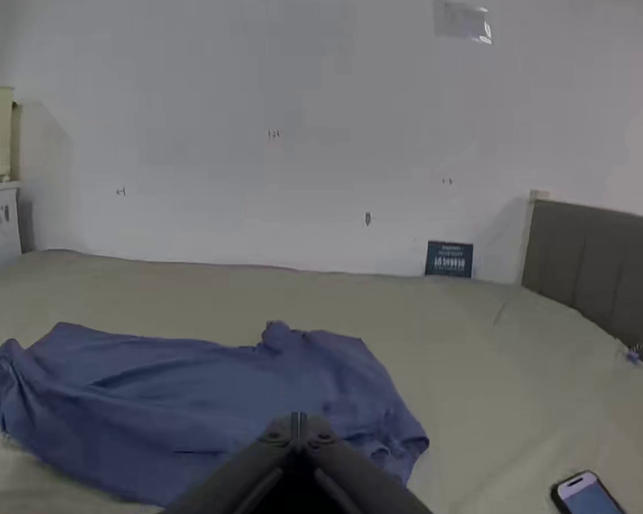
I'd like the distance from the camera to the spot at pixel (191,376).
It's 16.5 inches away.
distance from the spot at pixel (191,376) to the spot at pixel (160,10)?
I get 55.3 inches.
Work out how far the spot at pixel (196,331) is from the camera's viewpoint.
The depth is 22.7 inches.
